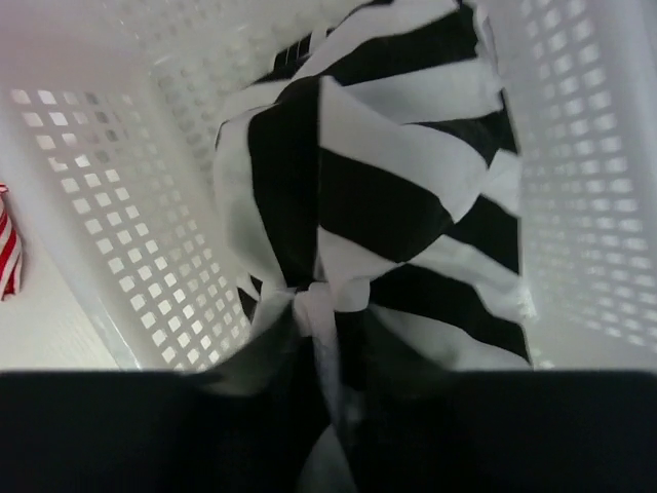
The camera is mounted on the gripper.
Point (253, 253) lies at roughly 0.144 meters from the camera.
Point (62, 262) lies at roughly 0.176 meters from the camera.
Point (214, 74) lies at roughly 0.256 meters from the camera.
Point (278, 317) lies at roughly 0.117 meters from the camera.
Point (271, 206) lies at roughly 0.144 meters from the camera.
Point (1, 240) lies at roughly 0.269 meters from the camera.
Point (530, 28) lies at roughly 0.197 meters from the camera.
